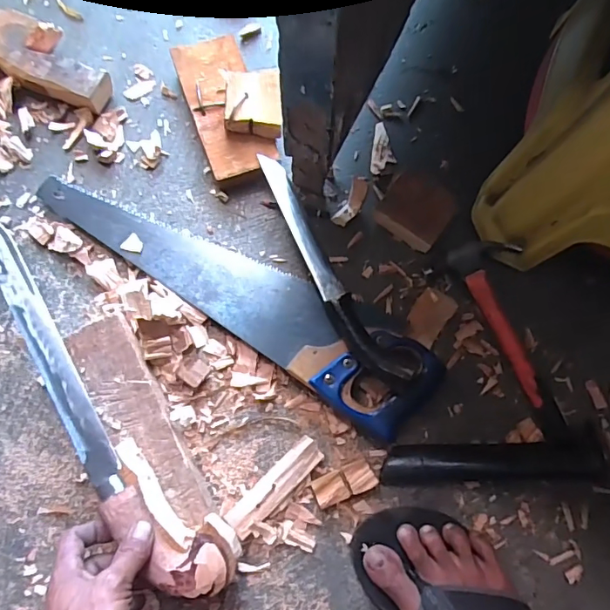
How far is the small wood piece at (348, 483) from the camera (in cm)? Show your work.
Endpoints: (314, 498), (374, 471)
Physical size ≈ 6.7 cm
Size in pixels = sqrt((374 - 314)^2 + (498 - 471)^2) = 66 px
Focal length ≈ 480 px
Distance = focal length * physical size / size in pixels = 480 * 6.7 / 66 = 48.7 cm
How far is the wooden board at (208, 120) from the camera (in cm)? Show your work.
Endpoints: (198, 42), (247, 178)
Physical size ≈ 17.3 cm
Size in pixels = sqrt((247 - 198)^2 + (178 - 42)^2) = 145 px
Distance = focal length * physical size / size in pixels = 480 * 17.3 / 145 = 57.3 cm
